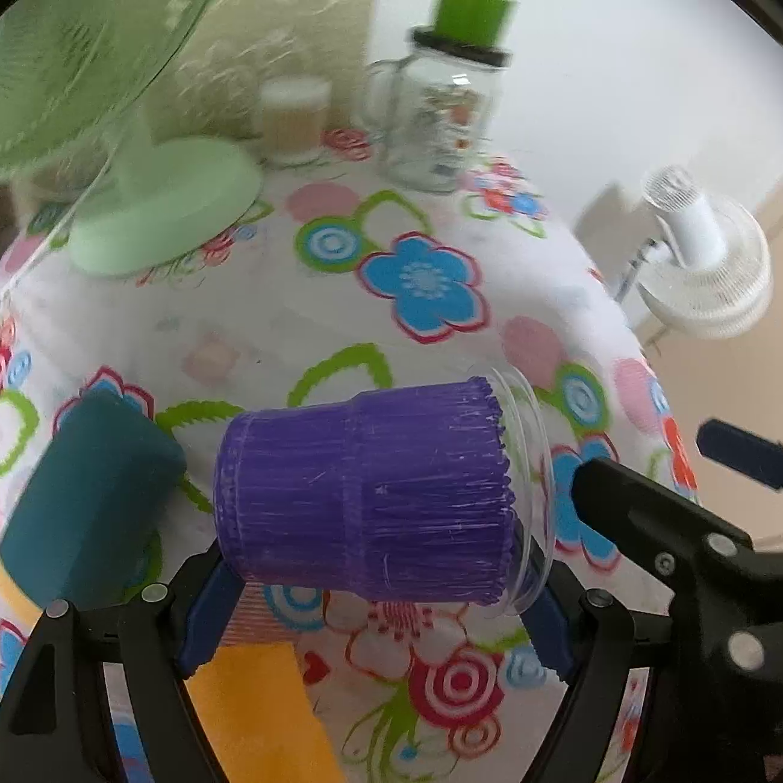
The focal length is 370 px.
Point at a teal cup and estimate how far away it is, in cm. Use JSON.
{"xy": [88, 500], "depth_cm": 11.1}
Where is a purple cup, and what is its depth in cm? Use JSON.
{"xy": [364, 500], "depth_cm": 8.0}
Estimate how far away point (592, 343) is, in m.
0.234
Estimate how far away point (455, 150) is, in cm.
21.9
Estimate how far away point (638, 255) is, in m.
0.430
